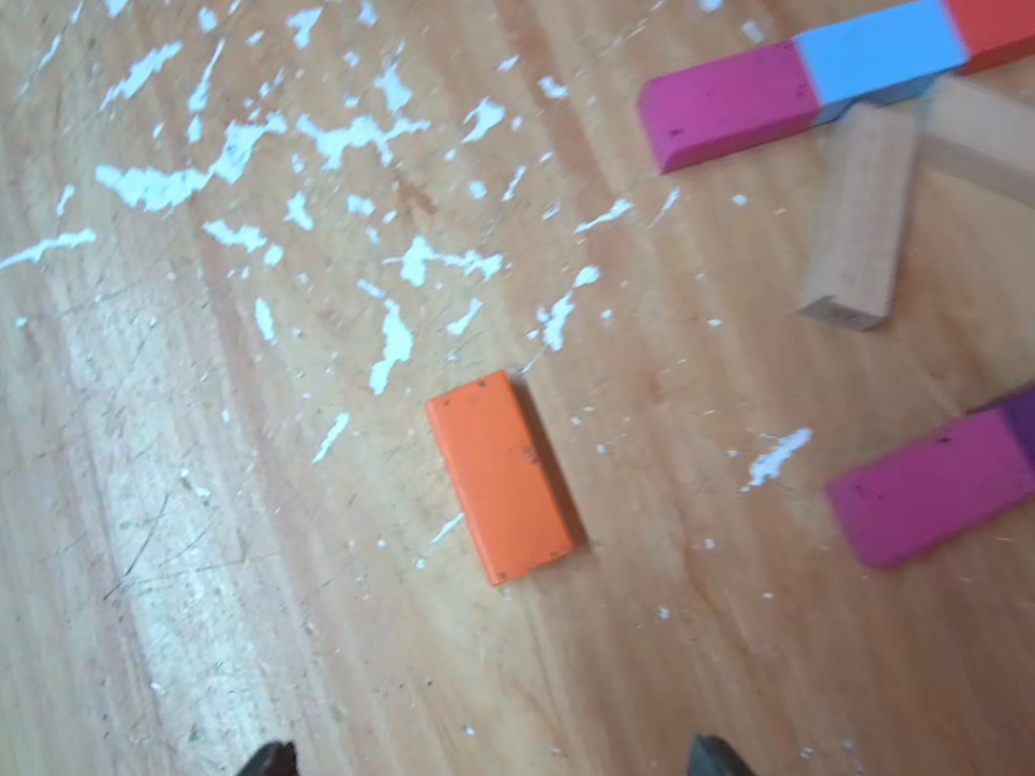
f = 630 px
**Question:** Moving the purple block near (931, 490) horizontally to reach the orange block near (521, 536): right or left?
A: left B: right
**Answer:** A

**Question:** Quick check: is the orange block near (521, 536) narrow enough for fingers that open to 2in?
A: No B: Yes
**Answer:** B

